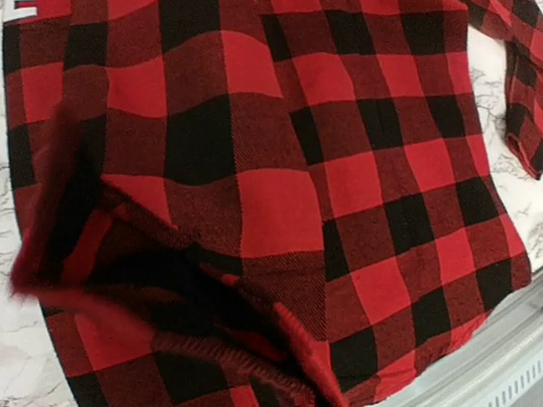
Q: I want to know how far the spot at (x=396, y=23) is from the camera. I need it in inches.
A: 11.7 in.
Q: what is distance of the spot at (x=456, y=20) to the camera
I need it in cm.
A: 28.8 cm.
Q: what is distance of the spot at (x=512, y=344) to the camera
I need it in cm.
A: 31.5 cm.
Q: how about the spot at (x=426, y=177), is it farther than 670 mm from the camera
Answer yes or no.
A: No.
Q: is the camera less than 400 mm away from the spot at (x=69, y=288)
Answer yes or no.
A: Yes.
